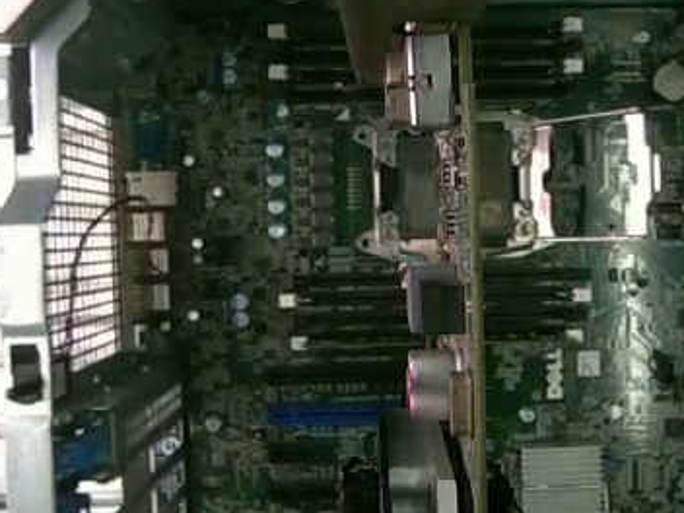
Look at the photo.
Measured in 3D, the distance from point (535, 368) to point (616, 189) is 10.2 cm.
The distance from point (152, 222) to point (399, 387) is 14.9 cm.
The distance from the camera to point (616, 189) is 38.4 cm.
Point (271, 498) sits 40.5 cm from the camera.
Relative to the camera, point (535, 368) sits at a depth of 39.5 cm.
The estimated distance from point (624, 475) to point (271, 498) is 18.7 cm.
